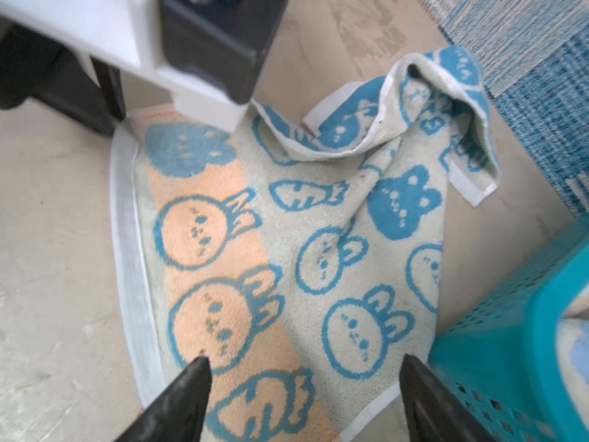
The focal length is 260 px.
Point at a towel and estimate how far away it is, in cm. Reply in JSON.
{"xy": [288, 247], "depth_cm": 18.5}
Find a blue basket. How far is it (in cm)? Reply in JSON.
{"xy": [493, 356], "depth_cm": 13.2}
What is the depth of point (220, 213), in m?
0.182
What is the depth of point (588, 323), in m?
0.140
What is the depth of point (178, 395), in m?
0.074
